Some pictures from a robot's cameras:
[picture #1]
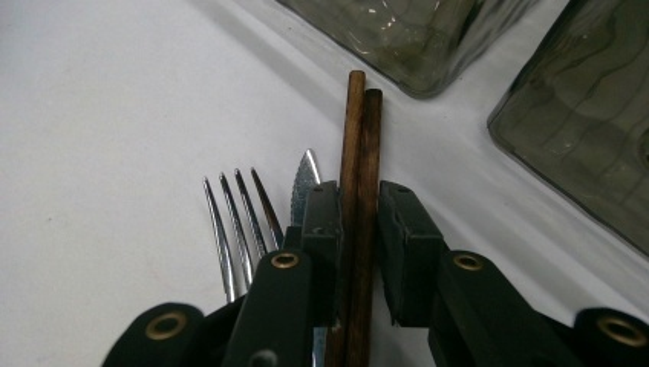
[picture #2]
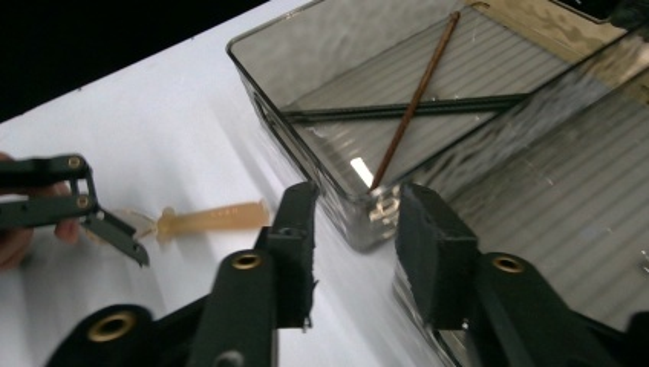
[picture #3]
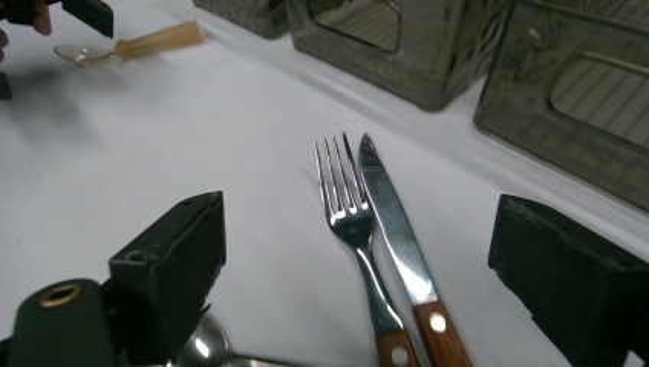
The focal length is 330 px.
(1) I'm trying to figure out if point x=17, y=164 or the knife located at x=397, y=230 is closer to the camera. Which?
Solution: the knife located at x=397, y=230
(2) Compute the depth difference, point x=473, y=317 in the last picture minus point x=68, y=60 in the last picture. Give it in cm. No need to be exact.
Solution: -19 centimetres
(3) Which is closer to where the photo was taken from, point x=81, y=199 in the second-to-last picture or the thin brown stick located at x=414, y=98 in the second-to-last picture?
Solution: point x=81, y=199 in the second-to-last picture
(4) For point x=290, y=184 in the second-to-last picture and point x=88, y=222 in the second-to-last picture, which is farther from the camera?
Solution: point x=290, y=184 in the second-to-last picture
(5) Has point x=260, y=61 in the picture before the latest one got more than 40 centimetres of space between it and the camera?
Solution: no
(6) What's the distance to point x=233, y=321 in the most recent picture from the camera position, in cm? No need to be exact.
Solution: 15 centimetres
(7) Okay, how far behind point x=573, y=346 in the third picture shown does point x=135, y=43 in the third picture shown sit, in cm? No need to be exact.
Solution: 24 centimetres
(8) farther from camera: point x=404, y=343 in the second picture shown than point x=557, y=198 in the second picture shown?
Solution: no
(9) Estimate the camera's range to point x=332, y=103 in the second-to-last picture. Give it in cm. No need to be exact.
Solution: 29 centimetres
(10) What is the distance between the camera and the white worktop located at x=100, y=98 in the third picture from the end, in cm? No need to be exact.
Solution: 15 centimetres
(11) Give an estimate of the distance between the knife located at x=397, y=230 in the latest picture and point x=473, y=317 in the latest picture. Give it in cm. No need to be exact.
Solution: 5 centimetres
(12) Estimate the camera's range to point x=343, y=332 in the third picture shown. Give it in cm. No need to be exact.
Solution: 14 centimetres
